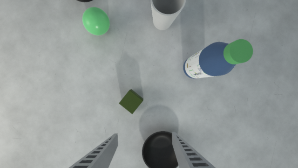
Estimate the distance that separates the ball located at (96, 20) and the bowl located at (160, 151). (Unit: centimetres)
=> About 32.7 centimetres.
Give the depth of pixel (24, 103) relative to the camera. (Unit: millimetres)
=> About 313 millimetres.
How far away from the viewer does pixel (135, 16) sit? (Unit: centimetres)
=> About 31.9 centimetres.
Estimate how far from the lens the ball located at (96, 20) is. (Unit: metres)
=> About 0.264 metres.
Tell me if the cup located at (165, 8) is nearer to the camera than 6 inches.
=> No.
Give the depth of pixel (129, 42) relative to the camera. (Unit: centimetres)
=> About 31.9 centimetres.
